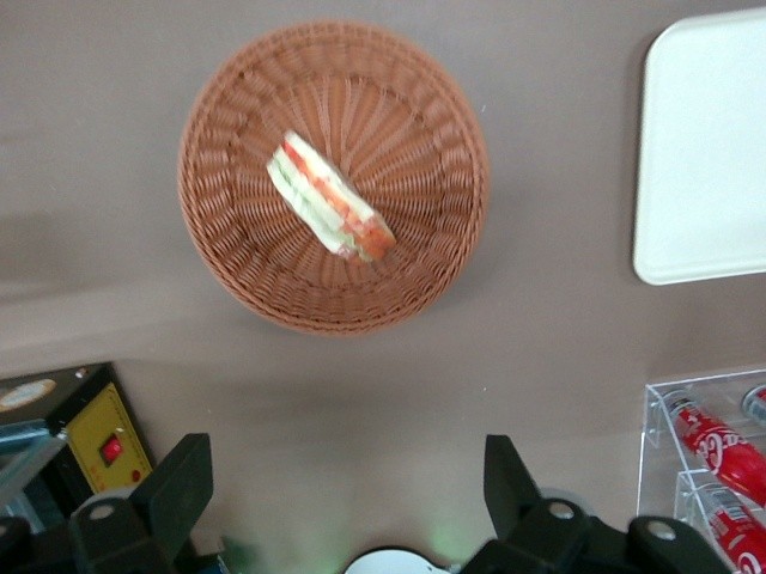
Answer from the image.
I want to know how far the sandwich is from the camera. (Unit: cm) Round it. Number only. 40
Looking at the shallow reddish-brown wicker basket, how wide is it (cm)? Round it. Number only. 29
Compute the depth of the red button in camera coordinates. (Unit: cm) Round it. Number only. 53
